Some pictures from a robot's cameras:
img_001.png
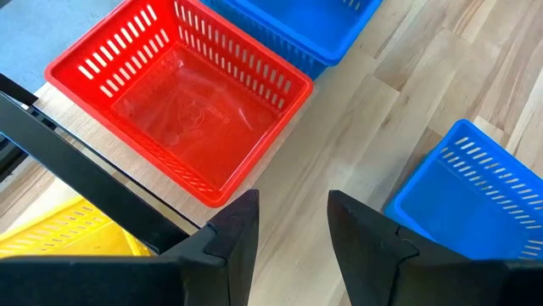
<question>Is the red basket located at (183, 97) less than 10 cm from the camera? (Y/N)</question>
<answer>N</answer>
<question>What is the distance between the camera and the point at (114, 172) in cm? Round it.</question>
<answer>Looks like 26 cm.</answer>
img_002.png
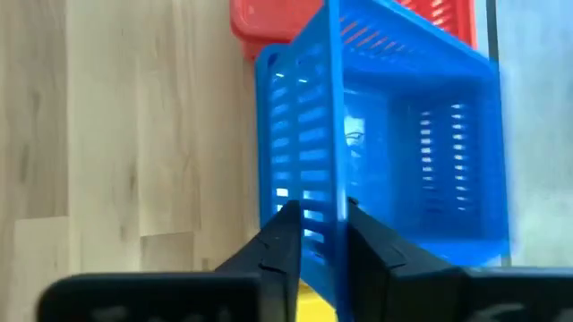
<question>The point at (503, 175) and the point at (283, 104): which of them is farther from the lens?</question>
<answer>The point at (503, 175), I'd say.</answer>
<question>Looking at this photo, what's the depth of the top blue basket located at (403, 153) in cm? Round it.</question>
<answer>The depth is 24 cm.</answer>
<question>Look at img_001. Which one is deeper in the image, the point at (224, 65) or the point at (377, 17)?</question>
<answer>The more distant is the point at (377, 17).</answer>
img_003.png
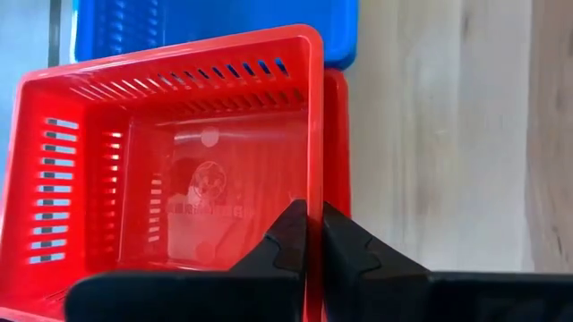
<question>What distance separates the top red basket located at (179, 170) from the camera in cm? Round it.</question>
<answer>About 17 cm from the camera.</answer>
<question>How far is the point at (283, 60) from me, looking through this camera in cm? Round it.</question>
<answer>I'd estimate 12 cm.</answer>
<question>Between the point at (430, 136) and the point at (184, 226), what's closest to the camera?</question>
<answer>Should be the point at (184, 226).</answer>
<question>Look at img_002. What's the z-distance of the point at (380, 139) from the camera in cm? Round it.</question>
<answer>The point at (380, 139) sits about 23 cm away.</answer>
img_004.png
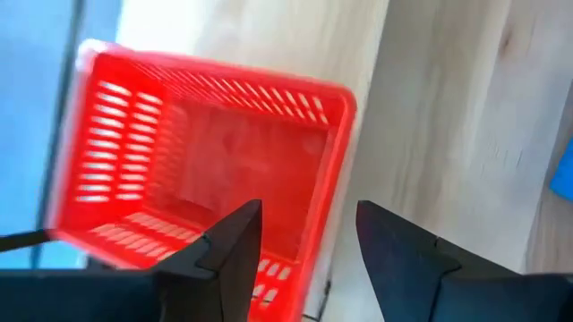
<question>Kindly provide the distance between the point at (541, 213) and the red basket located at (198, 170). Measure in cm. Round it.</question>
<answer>Roughly 24 cm in a straight line.</answer>
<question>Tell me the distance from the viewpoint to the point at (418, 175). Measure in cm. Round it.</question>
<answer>Close to 21 cm.</answer>
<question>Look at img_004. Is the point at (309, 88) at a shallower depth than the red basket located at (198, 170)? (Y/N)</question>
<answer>Y</answer>
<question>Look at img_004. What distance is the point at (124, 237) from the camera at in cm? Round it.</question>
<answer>About 18 cm.</answer>
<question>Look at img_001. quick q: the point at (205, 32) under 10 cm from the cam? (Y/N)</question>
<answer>N</answer>
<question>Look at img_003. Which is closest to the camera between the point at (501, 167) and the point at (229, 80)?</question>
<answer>I'd say the point at (229, 80).</answer>
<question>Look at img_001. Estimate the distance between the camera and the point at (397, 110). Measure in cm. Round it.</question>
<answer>Roughly 32 cm.</answer>
